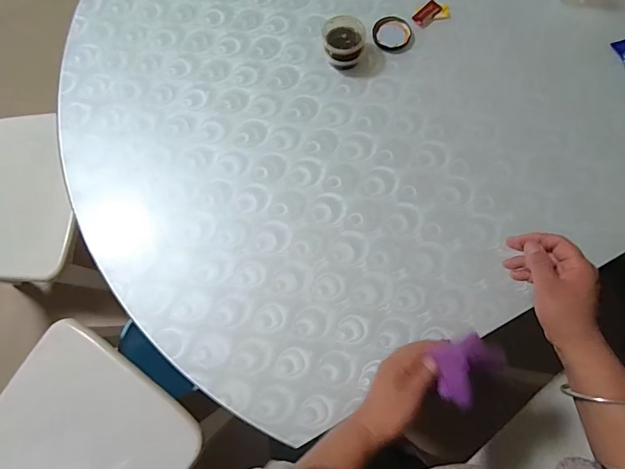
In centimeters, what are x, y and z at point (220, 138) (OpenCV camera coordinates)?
(-14.9, -15.6, 62.7)

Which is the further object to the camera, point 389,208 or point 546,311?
point 389,208

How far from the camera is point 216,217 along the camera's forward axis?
1.965ft

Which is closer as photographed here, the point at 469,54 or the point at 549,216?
the point at 549,216

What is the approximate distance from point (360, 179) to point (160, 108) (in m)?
0.352

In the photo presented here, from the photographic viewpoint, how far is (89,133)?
0.632 metres

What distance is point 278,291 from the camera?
0.567 metres

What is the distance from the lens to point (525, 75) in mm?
636

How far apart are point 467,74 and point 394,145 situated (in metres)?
0.190

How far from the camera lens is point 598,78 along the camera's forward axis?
0.615 m

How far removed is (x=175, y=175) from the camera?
0.617 meters

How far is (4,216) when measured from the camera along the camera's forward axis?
41.64 inches

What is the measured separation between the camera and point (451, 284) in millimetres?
563

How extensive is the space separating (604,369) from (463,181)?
0.316 metres

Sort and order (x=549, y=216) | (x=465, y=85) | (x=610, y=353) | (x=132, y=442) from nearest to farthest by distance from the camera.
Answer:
(x=610, y=353), (x=549, y=216), (x=465, y=85), (x=132, y=442)

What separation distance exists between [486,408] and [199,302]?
95.7 centimetres

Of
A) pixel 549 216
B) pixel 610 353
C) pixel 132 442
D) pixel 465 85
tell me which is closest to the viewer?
pixel 610 353

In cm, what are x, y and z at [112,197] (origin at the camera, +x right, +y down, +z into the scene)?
(-30.8, -5.7, 60.4)

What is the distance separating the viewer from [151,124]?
2.091 ft

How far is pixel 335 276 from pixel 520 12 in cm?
56.2

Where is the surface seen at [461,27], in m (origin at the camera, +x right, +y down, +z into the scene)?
(0.262, -0.364, 0.666)

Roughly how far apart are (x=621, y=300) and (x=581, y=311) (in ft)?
3.296

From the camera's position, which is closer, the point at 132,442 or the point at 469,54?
the point at 469,54
